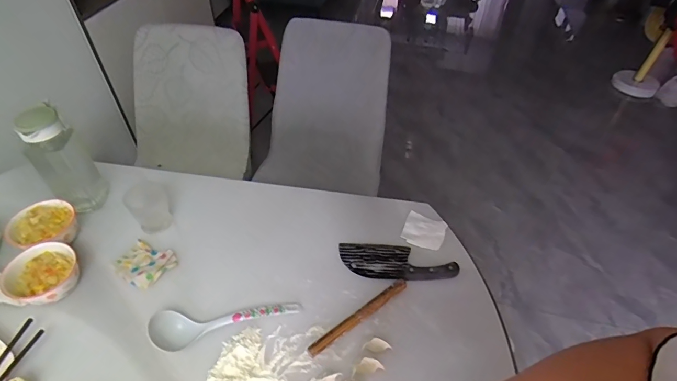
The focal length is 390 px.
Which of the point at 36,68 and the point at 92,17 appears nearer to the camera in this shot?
the point at 36,68

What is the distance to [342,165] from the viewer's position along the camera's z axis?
60.28 inches

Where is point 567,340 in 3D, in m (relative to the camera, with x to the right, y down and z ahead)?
(0.921, 0.602, 1.565)

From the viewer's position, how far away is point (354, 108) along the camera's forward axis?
4.840 feet

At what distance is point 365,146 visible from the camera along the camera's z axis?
59.41 inches

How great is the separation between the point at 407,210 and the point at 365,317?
0.303 meters

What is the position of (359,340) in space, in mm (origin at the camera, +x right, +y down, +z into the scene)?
(39, 279, 723)

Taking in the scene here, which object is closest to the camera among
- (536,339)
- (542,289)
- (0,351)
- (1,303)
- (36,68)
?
(0,351)

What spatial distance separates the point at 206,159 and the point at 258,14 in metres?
0.784

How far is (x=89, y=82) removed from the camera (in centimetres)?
149.0

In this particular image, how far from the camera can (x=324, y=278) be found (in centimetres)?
81.9

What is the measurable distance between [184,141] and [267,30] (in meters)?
0.742

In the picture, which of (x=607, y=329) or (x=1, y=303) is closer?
(x=1, y=303)

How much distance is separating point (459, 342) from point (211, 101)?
116.5cm

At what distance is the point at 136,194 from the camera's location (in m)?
0.846

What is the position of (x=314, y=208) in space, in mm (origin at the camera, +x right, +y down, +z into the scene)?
(-58, 43, 946)

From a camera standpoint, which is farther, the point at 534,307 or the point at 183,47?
the point at 534,307

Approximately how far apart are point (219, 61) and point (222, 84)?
0.260 feet

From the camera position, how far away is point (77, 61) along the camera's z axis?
1.429 meters

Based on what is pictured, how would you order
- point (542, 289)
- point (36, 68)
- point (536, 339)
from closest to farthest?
point (36, 68) < point (536, 339) < point (542, 289)

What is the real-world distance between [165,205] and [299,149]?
71.0 cm

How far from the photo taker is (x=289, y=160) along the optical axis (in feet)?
5.019

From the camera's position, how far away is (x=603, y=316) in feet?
5.371
